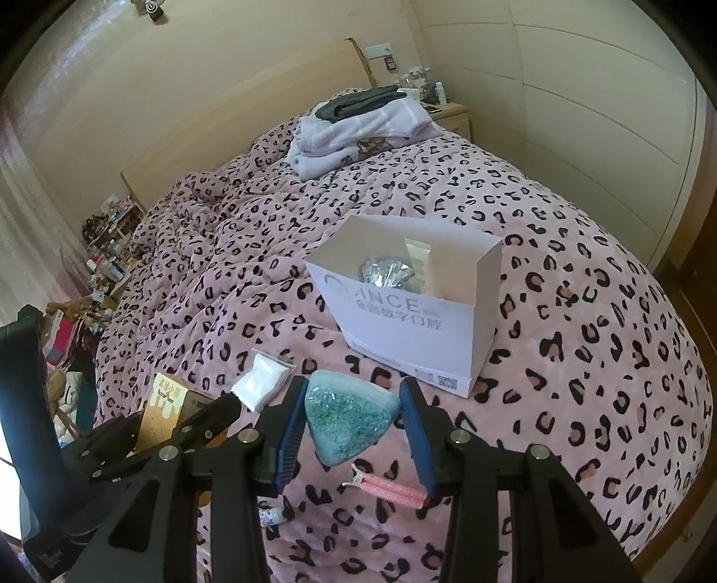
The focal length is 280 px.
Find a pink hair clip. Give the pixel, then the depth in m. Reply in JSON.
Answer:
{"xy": [388, 489], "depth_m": 0.286}

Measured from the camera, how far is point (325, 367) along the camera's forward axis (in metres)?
0.423

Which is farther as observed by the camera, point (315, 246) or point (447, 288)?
point (315, 246)

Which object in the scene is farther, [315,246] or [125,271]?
[125,271]

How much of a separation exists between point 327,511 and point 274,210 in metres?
0.770

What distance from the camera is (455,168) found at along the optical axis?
2.072 feet

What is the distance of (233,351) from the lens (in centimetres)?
49.6

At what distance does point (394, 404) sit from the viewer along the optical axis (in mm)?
104

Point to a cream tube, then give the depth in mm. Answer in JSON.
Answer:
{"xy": [421, 267], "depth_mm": 332}

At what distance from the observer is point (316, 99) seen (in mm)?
1252

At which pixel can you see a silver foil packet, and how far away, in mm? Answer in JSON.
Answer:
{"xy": [386, 271], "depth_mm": 394}

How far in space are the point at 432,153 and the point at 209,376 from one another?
83.4 cm

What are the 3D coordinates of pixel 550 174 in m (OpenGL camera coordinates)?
(0.917, 0.629, -0.922)

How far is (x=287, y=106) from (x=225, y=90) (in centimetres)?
39.0

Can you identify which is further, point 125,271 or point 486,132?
point 125,271

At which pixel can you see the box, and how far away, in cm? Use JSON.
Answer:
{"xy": [403, 323], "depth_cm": 26.8}

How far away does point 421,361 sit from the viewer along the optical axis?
31.2 centimetres

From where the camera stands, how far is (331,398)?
101 millimetres

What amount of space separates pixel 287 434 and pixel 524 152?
4.965 feet

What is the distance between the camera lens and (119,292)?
50.88 inches

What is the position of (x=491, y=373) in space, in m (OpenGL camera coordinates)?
(0.187, -0.085, -0.332)

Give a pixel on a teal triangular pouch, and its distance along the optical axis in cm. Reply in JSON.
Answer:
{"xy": [347, 415], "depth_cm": 10.1}
